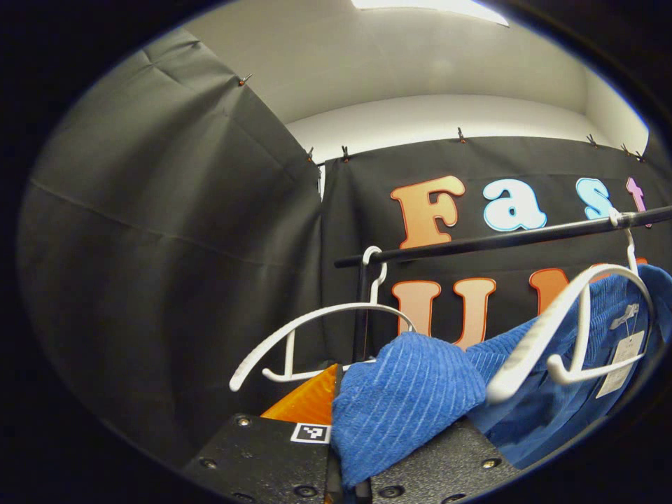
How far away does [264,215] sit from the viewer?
0.60 m

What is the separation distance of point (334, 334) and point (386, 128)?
1723 mm

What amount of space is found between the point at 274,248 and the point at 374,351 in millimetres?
528

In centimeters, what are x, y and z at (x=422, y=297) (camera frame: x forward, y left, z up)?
(64.0, -26.5, -15.8)

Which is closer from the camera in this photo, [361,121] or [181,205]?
[181,205]

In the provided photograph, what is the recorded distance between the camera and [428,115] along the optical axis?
1.38 m

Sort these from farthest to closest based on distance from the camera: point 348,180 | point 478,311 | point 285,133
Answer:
point 348,180 > point 285,133 > point 478,311

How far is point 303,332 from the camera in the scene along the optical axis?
675 millimetres

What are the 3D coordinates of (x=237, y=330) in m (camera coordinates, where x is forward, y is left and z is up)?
(0.445, 0.226, -0.199)

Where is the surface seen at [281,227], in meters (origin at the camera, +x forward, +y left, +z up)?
(0.664, 0.168, 0.086)

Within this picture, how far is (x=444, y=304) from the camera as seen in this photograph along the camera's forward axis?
1.995 ft

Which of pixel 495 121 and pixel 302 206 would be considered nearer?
pixel 302 206

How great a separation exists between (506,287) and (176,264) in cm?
82.9

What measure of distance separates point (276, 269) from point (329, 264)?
25.4 centimetres

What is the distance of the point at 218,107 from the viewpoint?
0.42 m

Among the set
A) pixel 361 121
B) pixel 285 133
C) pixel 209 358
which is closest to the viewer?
pixel 209 358

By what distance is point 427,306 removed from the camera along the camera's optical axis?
62.6 centimetres

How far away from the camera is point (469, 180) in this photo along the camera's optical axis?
0.67 metres

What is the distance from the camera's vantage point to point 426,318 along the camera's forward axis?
2.017 ft

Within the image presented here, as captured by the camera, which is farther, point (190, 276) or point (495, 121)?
point (495, 121)

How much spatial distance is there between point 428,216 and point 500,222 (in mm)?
254

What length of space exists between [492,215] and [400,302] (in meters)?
0.45

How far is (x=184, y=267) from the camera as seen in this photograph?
1.164ft
